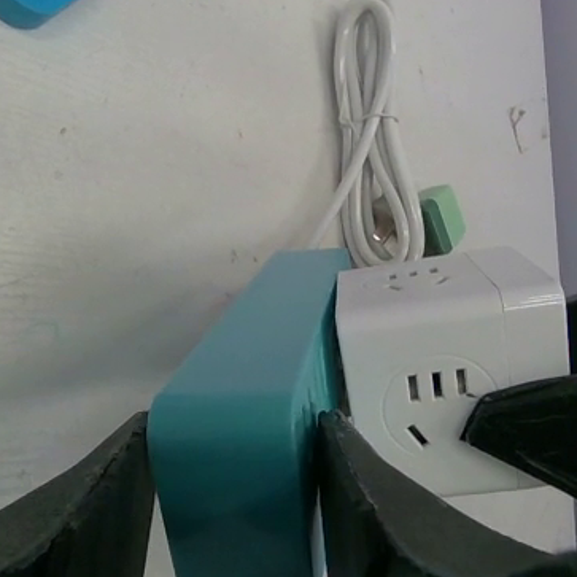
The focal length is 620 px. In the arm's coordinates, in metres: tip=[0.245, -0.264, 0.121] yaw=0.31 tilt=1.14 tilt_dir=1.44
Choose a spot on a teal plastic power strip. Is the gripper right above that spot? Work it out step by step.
Teal plastic power strip: at (232, 423)
Going straight down, the gripper lands at: (33, 409)
Offset right in the picture: about -0.018 m (measured parallel to the ground, though from here the point appears right of the landing spot)
Offset up in the picture: about 0.000 m
Picture right, in the arm's axes = (cos(yaw), sin(yaw)) = (cos(0.31), sin(0.31)) = (0.952, 0.305)
Picture up, in the arm's axes = (-sin(yaw), cos(yaw)) = (-0.305, 0.952)
Move = offset right * picture right + offset up * picture up = -0.018 * (0.952, 0.305) + 0.000 * (-0.305, 0.952) = (-0.017, -0.005) m
New position = tip + move = (0.245, -0.264) + (-0.017, -0.005) = (0.228, -0.269) m
Length of the move = sqrt((-0.017)^2 + (-0.005)^2) = 0.018 m
Lined up (within 0.02 m)? 0.018 < 0.02, so yes
